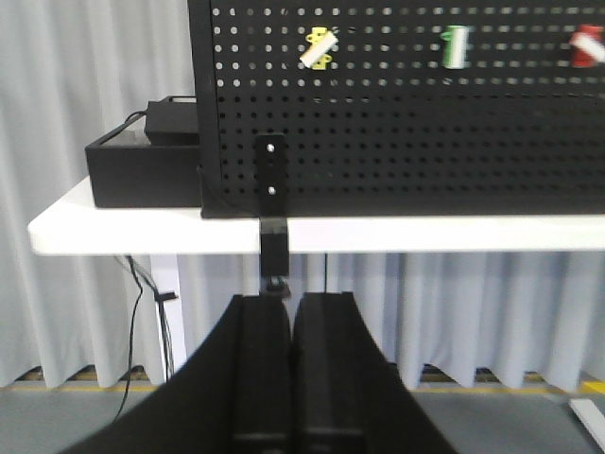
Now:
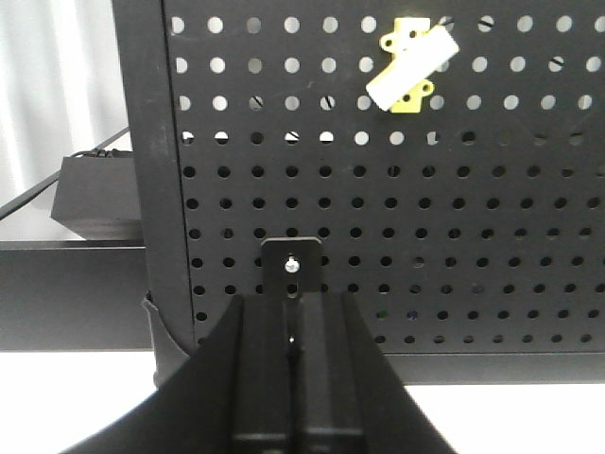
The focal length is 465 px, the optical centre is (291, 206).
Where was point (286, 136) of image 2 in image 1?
[266, 82]
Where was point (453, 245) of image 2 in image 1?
[348, 137]
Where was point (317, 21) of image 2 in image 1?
[279, 28]
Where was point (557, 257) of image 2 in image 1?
[398, 144]
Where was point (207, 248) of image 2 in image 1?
[229, 139]
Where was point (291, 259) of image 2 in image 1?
[270, 145]
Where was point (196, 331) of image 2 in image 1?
[223, 184]
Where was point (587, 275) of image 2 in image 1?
[414, 153]
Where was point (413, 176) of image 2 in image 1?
[326, 101]
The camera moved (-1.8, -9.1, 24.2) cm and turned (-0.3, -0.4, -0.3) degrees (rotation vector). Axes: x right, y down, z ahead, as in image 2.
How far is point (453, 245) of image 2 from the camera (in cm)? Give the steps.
Match in image 1: (348, 137)
Lens distortion: small
Without the rotation = (348, 137) rotated by (0.3, 0.4, 0.3) degrees = (352, 135)
Disparity in y = 135 − 245 = -110 px
Pixels from centre = 135 − 206 = -71 px
Depth = (focal length × move down − pixels from centre × move ahead) ÷ disparity = (465 × (-9.1) − (-71) × 24.2) ÷ (-110) = (-4231.5 − (-1718.2)) ÷ (-110) = -2513.3 ÷ (-110) = 22.8 cm
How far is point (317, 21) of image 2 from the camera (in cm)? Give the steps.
Match in image 1: (279, 28)
Lens distortion: small
Without the rotation = (279, 28) rotated by (0.3, 0.4, 0.3) degrees = (283, 25)
Disparity in x = 283 − 317 = -34 px
Pixels from centre = 283 − 291 = -8 px
Depth = (focal length × move right − pixels from centre × move ahead) ÷ disparity = (465 × (-1.8) − (-8) × 24.2) ÷ (-34) = (-837 − (-193.6)) ÷ (-34) = -643.4 ÷ (-34) = 18.9 cm
